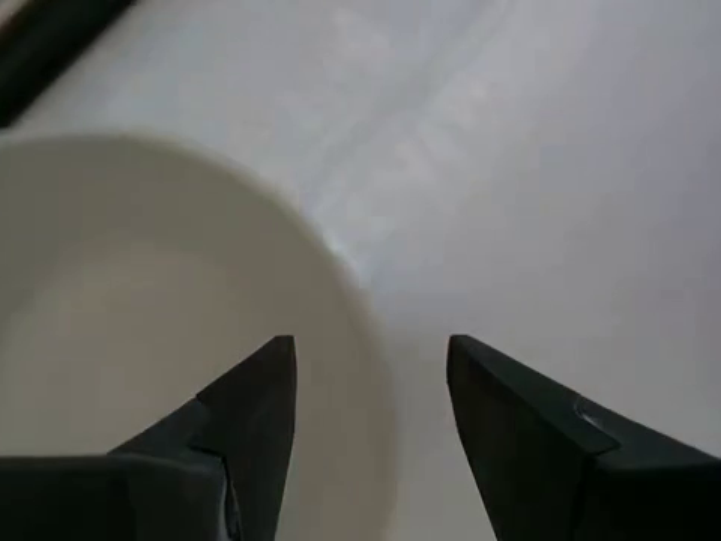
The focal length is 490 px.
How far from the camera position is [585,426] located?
67mm

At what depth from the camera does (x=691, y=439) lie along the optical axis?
189mm

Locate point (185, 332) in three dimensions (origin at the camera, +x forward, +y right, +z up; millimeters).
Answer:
(190, -70, -25)

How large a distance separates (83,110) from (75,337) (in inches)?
3.88

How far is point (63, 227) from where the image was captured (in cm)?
18.7

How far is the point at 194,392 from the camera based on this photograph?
18.5 centimetres

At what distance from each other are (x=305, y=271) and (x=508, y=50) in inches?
5.39

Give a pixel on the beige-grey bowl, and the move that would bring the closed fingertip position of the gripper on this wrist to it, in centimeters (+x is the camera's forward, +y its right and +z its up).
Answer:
(69, 331), offset (7.9, -12.1, -0.4)

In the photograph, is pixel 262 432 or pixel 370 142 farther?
pixel 370 142

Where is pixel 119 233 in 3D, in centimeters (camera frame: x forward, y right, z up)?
(19.4, -10.0, 1.5)

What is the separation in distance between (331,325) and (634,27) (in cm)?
19.4

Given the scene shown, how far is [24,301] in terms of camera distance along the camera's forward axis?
18.7 cm

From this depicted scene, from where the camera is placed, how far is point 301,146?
0.208 m

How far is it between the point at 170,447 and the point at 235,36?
0.678 feet

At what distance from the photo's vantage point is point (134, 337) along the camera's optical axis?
189 millimetres

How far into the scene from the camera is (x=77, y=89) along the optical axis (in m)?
0.206

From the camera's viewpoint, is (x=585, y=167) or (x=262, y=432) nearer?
(x=262, y=432)

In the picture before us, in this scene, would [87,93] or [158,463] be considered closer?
[158,463]
